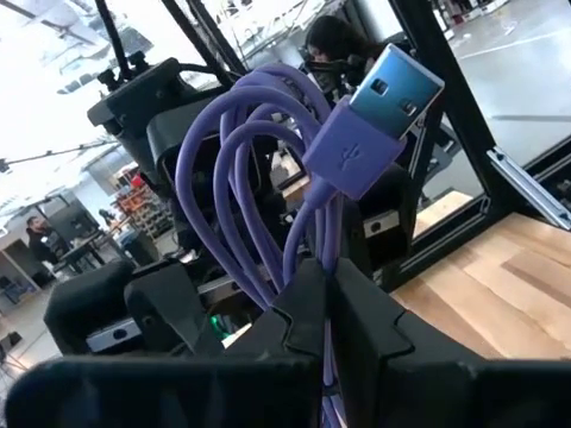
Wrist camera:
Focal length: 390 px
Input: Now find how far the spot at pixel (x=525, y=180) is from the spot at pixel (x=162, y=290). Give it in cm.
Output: It comes to 54.4 cm.
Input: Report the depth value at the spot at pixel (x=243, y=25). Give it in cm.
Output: The camera is 460.6 cm from the spot at pixel (x=243, y=25).
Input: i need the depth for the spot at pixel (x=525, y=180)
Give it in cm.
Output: The depth is 53.8 cm.
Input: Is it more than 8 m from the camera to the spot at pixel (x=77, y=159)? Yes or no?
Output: No
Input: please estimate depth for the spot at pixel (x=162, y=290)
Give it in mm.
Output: 178 mm, roughly.
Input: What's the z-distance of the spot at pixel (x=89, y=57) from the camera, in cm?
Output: Depth: 465.2 cm.
